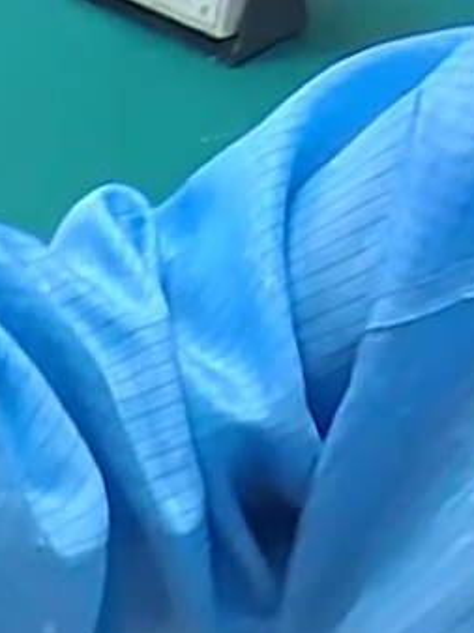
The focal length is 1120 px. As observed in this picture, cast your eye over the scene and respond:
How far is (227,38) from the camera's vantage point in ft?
2.40

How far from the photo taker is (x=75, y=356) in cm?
26.1

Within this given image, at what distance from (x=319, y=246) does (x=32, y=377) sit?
0.10 metres

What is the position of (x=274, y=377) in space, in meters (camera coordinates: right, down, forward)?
(0.009, 0.015, 0.296)

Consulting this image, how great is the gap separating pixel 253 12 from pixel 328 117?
0.42 m

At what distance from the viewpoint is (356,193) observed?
30.1cm

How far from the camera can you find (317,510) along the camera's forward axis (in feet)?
1.03

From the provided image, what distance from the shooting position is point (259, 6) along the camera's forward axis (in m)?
0.73

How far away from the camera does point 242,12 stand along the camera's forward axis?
722 millimetres

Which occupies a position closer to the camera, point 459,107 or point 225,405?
point 459,107

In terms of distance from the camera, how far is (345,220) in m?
0.30

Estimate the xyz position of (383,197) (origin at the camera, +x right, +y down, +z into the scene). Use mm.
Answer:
(38, -31, 295)

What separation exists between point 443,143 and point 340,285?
0.183ft

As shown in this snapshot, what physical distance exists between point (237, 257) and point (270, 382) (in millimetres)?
37

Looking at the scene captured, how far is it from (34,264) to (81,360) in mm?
60

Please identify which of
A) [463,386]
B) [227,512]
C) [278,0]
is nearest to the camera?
[463,386]

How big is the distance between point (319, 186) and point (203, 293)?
4.5cm

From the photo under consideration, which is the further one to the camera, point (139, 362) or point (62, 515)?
point (139, 362)

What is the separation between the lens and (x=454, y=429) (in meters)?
0.30

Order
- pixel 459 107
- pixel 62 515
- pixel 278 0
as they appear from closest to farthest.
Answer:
pixel 62 515, pixel 459 107, pixel 278 0

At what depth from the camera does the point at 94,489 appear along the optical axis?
0.23 m

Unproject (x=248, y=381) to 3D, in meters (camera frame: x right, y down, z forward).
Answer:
(0.003, 0.017, 0.302)
